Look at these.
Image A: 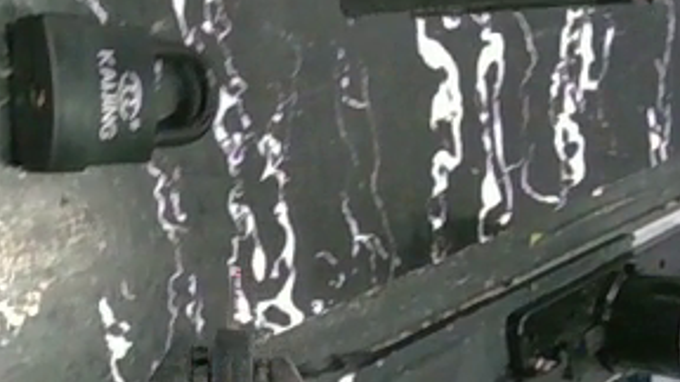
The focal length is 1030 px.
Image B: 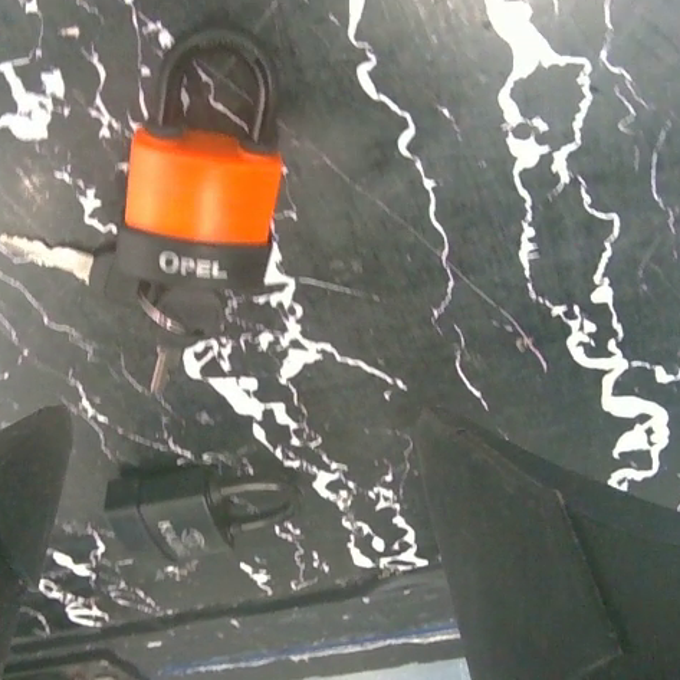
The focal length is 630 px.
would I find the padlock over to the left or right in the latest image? left
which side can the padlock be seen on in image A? left
